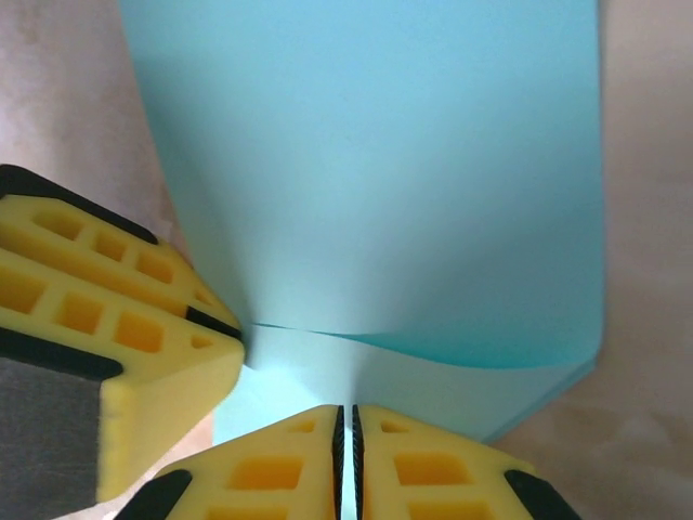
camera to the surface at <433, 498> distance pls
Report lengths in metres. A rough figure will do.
Roughly 0.06 m from the viewpoint.

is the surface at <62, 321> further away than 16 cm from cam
no

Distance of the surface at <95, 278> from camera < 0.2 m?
yes

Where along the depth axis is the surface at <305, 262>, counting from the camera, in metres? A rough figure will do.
Maybe 0.10 m.

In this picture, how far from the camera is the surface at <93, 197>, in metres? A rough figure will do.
Somewhere near 0.15 m.

